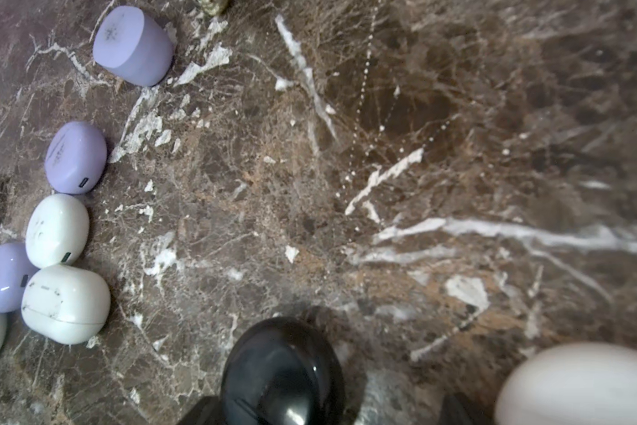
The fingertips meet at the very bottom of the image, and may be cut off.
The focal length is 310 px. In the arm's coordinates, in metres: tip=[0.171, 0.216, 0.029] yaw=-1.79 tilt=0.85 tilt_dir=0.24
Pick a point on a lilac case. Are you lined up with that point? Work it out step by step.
Lilac case: pixel (77, 148)
Going straight down, the gripper lands at: (333, 412)
Gap right in the picture ≈ -0.186 m
Gap up in the picture ≈ 0.131 m
Picture right, in the arm's axes = (cos(yaw), sin(yaw)) = (cos(-1.79), sin(-1.79)) = (-0.217, -0.976)
Picture up, in the arm's axes = (-sin(yaw), cos(yaw)) = (0.976, -0.217)
Move = gap right * picture right + gap up * picture up = -0.186 * (-0.217, -0.976) + 0.131 * (0.976, -0.217) = (0.168, 0.153) m
Goal = tip + move = (0.171, 0.216) + (0.168, 0.153) = (0.339, 0.369) m
Distance to move = sqrt(0.168^2 + 0.153^2) = 0.227 m
Lined up (within 0.02 m)? 0.227 >= 0.02, so no
